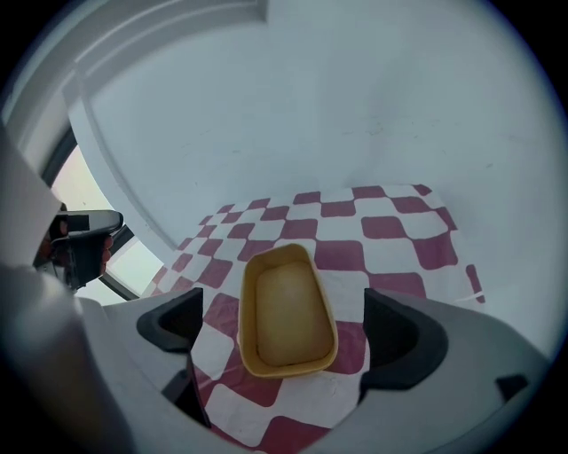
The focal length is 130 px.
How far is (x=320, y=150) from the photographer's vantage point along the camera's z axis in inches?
23.09

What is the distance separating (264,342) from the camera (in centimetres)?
15.1

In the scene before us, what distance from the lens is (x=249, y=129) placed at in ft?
1.72

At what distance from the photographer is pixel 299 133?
59.9 centimetres

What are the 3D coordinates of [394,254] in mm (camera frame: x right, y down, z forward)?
(183, 48, 182)

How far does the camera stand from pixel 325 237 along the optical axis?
26.2 cm

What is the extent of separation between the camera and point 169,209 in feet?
1.72

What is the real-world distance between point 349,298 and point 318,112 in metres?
0.67

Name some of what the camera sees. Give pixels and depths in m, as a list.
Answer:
- red-and-white chequered cloth [390, 225]: 0.223 m
- container [287, 310]: 0.179 m

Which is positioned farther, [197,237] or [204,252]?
[197,237]

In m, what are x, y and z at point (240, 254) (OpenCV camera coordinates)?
(-0.099, 0.070, 0.301)

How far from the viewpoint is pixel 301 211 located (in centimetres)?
35.3

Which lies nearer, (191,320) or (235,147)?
(191,320)

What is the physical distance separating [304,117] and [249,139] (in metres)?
0.29

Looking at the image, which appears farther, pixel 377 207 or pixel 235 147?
pixel 235 147

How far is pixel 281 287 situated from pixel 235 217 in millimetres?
316

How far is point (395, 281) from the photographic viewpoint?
6.00 inches
